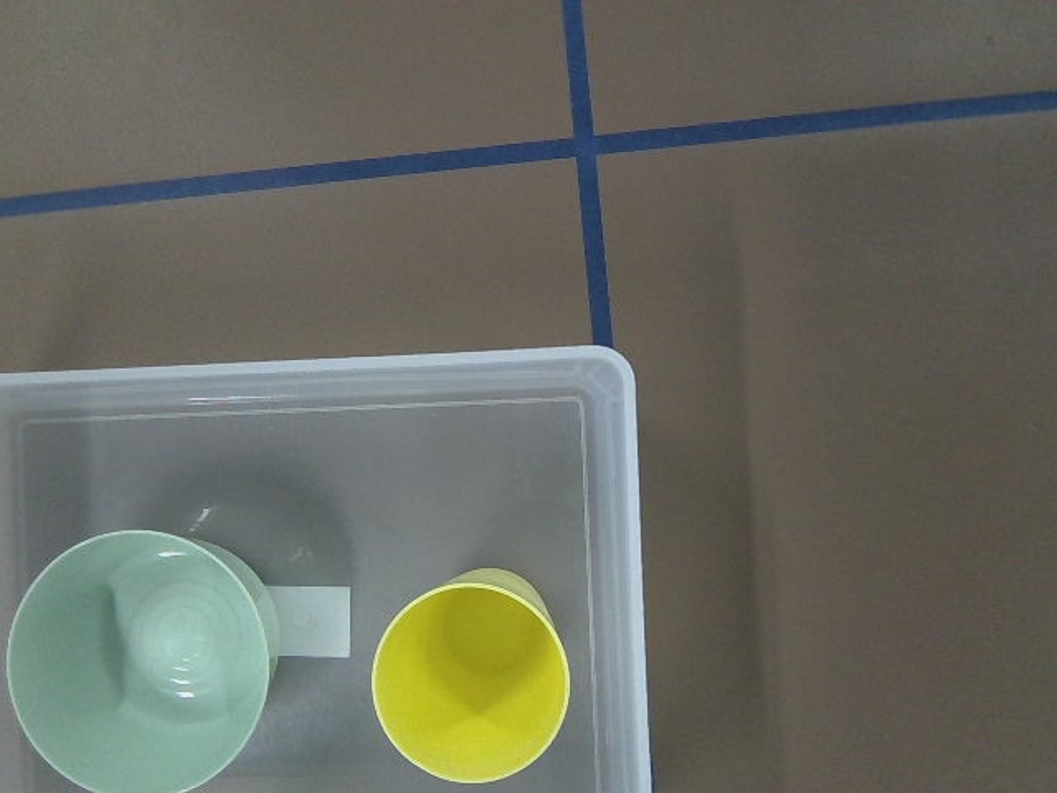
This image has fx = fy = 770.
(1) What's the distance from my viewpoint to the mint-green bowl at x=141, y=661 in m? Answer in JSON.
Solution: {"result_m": 0.38}
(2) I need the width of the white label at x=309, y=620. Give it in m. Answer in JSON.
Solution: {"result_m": 0.04}
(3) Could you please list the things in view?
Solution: A mint-green cup, a yellow cup, a translucent plastic bin, a small white rectangular piece and blue tape lines on a brown surface.
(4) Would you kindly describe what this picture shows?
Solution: Seen from above, a pale green cup and a yellow cup sit in a translucent plastic bin on a brown surface marked with crossing blue lines.
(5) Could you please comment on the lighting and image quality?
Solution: The lighting is rather dim with soft shadows, and the image is a little grainy but clear enough to make out the objects.
